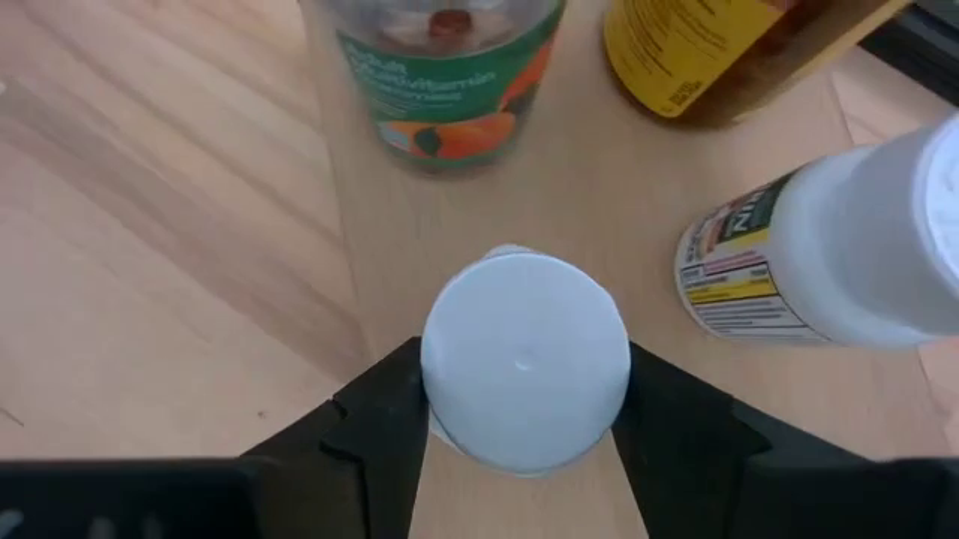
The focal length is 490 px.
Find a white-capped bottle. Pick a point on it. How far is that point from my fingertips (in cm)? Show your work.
Where the fingertips would meet: pixel (522, 357), depth ≈ 10.9 cm
White-capped bottle: pixel (523, 360), depth ≈ 8.9 cm
Forward = object depth − fingertip depth = 8.9 − 10.9 = -2.0 cm
Right of the fingertips ≈ -0.2 cm
Down from the fingertips ≈ -0.3 cm
Straight-line distance = √(forward² + right² + down²) = √((-2.0)² + (-0.2)² + (-0.3)²) = 2.0 cm
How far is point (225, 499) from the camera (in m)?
0.035
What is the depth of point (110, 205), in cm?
22.0
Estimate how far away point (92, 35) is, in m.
0.228
